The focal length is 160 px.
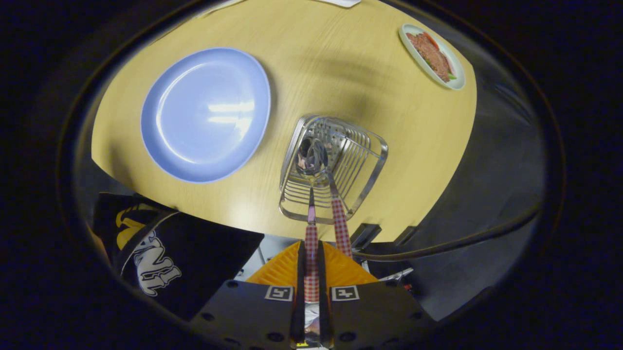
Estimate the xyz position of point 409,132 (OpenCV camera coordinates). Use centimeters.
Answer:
(16.1, -9.7, 22.7)

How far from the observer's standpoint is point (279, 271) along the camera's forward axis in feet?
0.291

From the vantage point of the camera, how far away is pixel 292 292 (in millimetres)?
61

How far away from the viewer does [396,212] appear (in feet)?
1.039

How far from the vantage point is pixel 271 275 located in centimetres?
8.2

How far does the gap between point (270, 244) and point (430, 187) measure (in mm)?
1074

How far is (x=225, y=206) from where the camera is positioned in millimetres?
233

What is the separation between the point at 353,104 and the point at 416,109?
0.398ft

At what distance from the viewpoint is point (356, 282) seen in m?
0.075

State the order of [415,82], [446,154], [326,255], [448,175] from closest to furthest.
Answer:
[326,255]
[415,82]
[446,154]
[448,175]

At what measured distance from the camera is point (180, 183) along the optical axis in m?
0.198

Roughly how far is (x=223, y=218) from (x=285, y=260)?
0.196 metres

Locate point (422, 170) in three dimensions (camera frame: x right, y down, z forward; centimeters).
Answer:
(22.2, -2.5, 27.5)

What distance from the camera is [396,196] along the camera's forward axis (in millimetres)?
293

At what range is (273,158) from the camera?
8.45 inches

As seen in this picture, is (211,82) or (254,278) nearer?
(254,278)

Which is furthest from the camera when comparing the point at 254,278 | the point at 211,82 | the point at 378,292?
the point at 211,82

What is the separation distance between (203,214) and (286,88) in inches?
10.72

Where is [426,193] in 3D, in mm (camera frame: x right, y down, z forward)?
(263, 33, 311)

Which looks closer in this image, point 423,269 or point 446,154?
point 446,154

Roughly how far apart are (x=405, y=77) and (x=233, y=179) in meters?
0.333

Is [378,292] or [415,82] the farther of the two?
[415,82]

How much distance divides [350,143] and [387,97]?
0.106m
